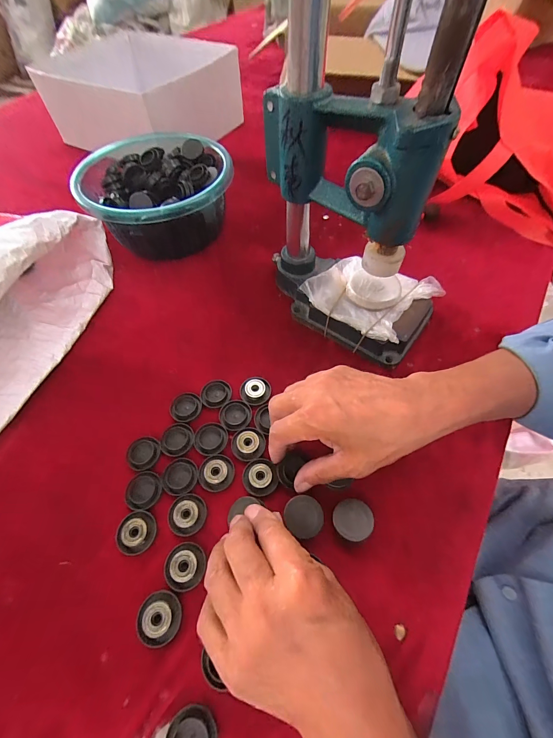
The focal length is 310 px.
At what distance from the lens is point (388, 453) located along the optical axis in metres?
0.22

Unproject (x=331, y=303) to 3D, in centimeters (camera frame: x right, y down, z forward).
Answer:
(6.3, -7.6, 35.7)

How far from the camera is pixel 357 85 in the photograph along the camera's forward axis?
615mm

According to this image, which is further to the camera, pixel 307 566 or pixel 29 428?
pixel 29 428

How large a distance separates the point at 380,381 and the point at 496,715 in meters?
0.30

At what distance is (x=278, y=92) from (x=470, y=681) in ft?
1.74

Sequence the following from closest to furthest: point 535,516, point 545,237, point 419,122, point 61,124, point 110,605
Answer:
1. point 419,122
2. point 110,605
3. point 535,516
4. point 545,237
5. point 61,124

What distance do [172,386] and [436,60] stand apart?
1.093 ft

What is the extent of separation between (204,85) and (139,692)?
85.9cm

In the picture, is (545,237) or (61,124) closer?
(545,237)

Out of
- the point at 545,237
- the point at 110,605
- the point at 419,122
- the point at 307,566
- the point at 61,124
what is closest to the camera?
the point at 307,566

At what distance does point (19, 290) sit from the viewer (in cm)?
41.0

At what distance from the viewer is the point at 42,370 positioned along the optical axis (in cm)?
33.9

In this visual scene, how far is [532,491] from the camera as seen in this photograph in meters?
0.37

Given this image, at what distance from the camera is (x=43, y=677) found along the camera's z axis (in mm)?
222

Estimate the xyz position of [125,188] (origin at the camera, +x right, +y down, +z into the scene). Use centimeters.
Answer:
(-22.5, -26.7, 45.5)

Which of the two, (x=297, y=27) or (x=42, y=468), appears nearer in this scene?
(x=297, y=27)

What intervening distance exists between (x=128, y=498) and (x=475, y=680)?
1.132 feet

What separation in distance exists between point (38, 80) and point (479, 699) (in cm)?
105.7

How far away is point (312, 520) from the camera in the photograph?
10.03 inches

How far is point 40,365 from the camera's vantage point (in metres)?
0.34

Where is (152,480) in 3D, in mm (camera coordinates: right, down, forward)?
(-116, 105, 285)

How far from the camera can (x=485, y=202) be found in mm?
443
